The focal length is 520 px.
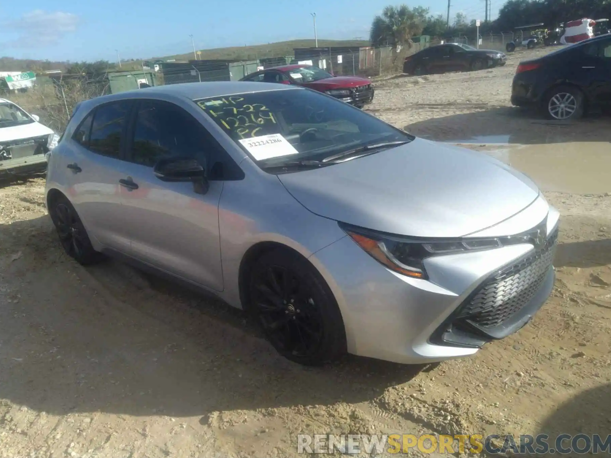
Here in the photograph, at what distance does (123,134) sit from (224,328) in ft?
5.95

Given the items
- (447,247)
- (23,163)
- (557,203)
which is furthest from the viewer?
(23,163)

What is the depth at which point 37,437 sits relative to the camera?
2.88 metres

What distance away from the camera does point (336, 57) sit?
31346 millimetres

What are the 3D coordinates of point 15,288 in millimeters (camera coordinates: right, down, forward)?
(-2713, 560, 4841)

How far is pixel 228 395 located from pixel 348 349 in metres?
0.78

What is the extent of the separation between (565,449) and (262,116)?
2758 mm

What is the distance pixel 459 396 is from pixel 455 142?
7.29 metres

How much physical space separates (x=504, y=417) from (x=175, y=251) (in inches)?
94.3

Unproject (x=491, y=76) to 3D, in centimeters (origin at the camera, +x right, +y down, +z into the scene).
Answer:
(773, -637, 2148)

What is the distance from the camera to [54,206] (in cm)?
534

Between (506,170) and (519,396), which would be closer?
(519,396)

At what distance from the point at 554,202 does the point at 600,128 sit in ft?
14.7

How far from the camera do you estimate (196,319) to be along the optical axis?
3971mm

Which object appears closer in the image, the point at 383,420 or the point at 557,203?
the point at 383,420

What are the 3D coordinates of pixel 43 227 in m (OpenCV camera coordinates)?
(-3.25, -0.01, 6.41)

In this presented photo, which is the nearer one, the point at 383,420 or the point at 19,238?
the point at 383,420

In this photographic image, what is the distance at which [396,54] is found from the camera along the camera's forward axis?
112 feet

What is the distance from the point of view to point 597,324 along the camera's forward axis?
343 cm

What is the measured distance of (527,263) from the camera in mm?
2852

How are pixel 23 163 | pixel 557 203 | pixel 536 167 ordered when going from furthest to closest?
pixel 23 163
pixel 536 167
pixel 557 203

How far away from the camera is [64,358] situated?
11.8ft

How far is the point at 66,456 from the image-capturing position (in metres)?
2.71
